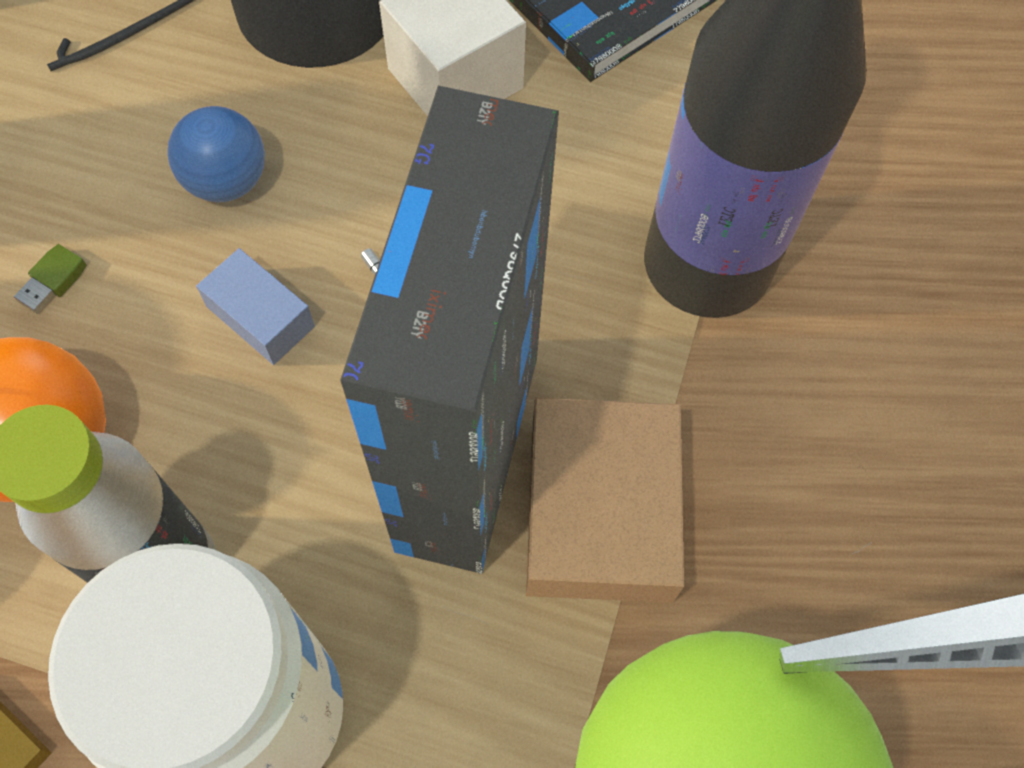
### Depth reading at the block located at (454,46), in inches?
19.6

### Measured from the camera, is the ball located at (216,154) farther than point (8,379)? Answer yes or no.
yes

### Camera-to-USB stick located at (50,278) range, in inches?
19.5

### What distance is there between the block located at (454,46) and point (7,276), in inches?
8.9

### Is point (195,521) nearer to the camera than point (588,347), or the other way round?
point (195,521)

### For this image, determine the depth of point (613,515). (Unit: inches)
17.0

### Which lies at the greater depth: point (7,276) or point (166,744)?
point (7,276)

